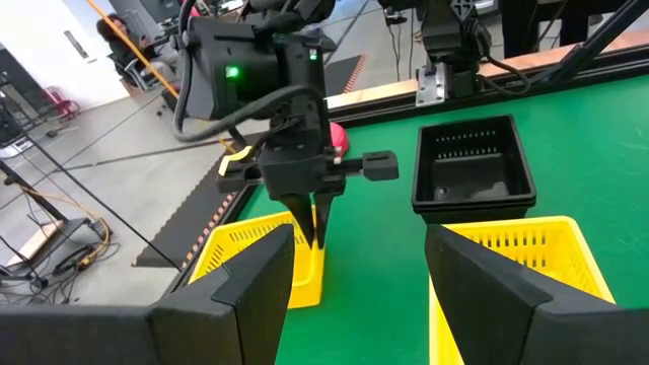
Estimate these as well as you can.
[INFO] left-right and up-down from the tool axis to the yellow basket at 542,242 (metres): 0.178 to the right / 0.089 down
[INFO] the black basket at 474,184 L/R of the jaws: right
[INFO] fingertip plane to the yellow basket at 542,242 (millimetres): 156
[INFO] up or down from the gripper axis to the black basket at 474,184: down
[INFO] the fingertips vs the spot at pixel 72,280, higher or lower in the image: higher
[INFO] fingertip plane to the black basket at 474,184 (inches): 11.7
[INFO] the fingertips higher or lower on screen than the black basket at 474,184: lower
